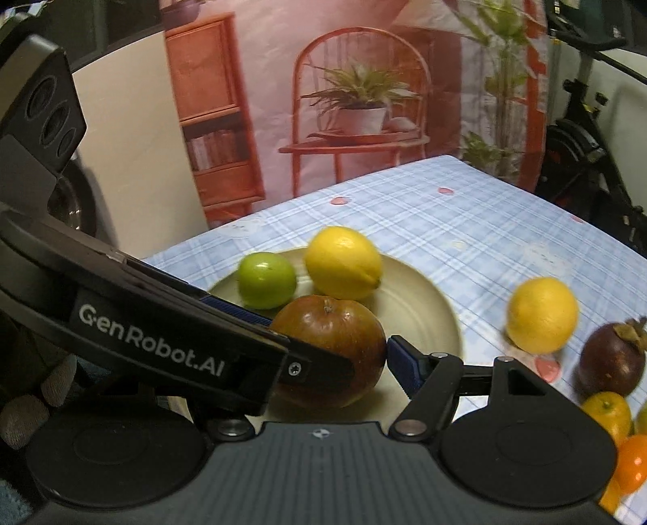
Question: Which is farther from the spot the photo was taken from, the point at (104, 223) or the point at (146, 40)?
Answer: The point at (104, 223) is the more distant one.

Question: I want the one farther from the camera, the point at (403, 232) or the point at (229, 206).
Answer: The farther one is the point at (229, 206).

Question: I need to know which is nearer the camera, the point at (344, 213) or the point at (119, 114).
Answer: The point at (344, 213), it seems.

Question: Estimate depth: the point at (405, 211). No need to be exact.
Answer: Approximately 36cm.

